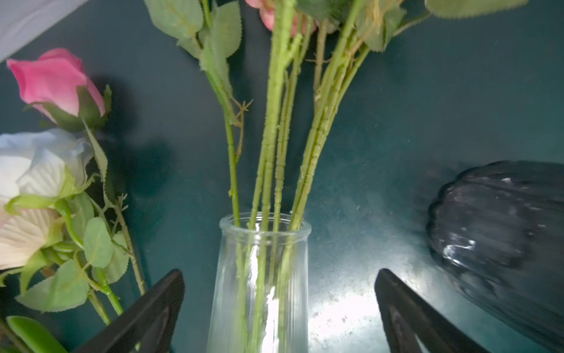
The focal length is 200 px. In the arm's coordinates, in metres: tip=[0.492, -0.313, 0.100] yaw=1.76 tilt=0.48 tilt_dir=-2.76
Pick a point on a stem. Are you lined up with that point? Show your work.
Stem: at (138, 272)
Where the gripper would land: (288, 231)
Offset right in the image ~ -0.144 m
Offset up in the image ~ -0.040 m
Image right, in the arm's axes = (cos(yaw), sin(yaw)) = (cos(1.76), sin(1.76)) = (-0.188, 0.982)
Image up, in the arm's axes = (-sin(yaw), cos(yaw)) = (-0.982, -0.188)
Move = offset right * image right + offset up * image up = -0.144 * (-0.188, 0.982) + (-0.040) * (-0.982, -0.188) = (0.066, -0.134) m
New position = tip + move = (0.492, -0.313) + (0.066, -0.134) = (0.558, -0.447) m
Distance to move = sqrt(0.066**2 + (-0.134)**2) = 0.149 m
Lined up (within 0.02 m)? 0.149 >= 0.02, so no
